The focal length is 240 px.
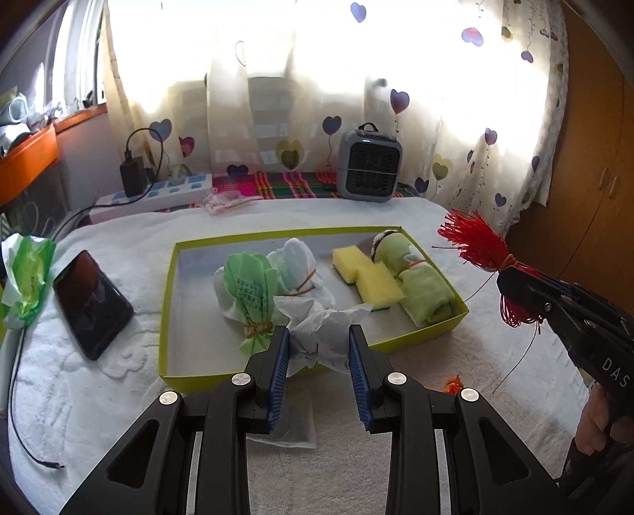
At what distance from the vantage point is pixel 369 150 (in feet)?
1.255

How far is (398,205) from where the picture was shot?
442 millimetres

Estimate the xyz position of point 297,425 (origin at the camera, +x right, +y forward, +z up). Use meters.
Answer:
(-0.014, 0.151, -0.113)

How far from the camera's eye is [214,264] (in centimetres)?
25.3

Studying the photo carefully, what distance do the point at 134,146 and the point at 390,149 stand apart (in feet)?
1.554

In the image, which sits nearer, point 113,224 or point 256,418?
point 256,418

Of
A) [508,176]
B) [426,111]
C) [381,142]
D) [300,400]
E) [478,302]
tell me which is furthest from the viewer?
[508,176]

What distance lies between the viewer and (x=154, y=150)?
0.348 metres

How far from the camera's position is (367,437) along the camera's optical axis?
151mm

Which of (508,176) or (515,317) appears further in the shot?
(508,176)

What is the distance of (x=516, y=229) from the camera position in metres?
0.733

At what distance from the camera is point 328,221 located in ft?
1.205

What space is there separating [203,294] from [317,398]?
0.146 m

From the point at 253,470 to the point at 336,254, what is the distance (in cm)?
21.3

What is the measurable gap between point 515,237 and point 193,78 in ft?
3.771

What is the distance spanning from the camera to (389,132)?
512 millimetres

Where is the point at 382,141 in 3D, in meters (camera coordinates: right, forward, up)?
(0.116, 0.374, 0.223)

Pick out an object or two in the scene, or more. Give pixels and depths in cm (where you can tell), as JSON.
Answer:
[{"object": "rolled green towel", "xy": [420, 281], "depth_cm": 22.4}, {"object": "green-white wrapper", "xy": [28, 273]}, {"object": "crumpled white tissue", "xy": [321, 325], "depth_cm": 11.0}, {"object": "power strip", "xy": [159, 194], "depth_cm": 34.7}, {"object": "yellow-green tray", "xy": [169, 301], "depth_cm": 18.3}, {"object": "black phone", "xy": [91, 301]}]
